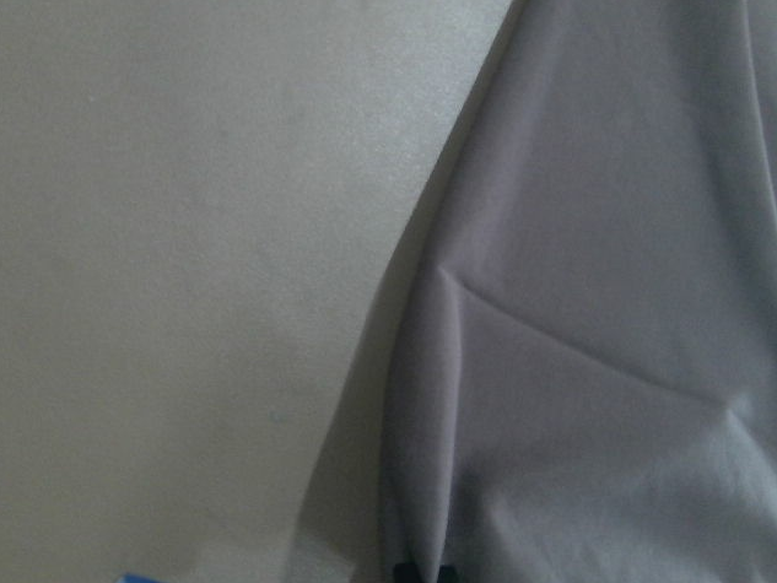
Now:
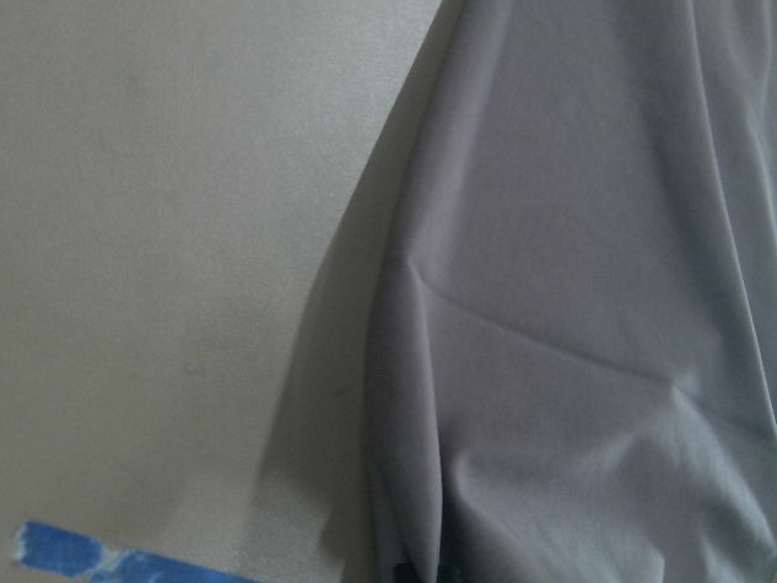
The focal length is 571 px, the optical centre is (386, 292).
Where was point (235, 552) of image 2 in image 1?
out of view
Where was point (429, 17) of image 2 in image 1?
[486, 38]
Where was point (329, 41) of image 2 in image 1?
[389, 64]
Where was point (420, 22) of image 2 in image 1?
[478, 43]
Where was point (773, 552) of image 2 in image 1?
out of view
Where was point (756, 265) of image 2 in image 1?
out of view
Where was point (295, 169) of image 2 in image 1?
[354, 195]
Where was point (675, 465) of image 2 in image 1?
[729, 496]
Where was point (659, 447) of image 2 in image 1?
[713, 477]
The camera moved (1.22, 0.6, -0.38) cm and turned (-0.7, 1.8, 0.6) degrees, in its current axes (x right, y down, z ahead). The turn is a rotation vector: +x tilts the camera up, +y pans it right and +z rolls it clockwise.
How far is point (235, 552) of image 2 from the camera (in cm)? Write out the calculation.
In image 1: out of view, so can't triangulate
Depth by eye ~ 16.1 cm
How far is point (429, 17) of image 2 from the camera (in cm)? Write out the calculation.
In image 1: (486, 38)
Lens distortion: small
Corrected for the turn = (486, 38) rotated by (0.7, -1.8, -0.6) degrees = (465, 30)
Parallax in x = 465 - 429 = 36 px
Pixels from centre = 465 - 386 = 79 px
Depth = (focal length * move right - pixels from centre * move ahead) / parallax = (571 * 1.22 - 79 * (-0.38)) / 36 = (696.62 - (-30.02)) / 36 = 726.64 / 36 = 20.2 cm
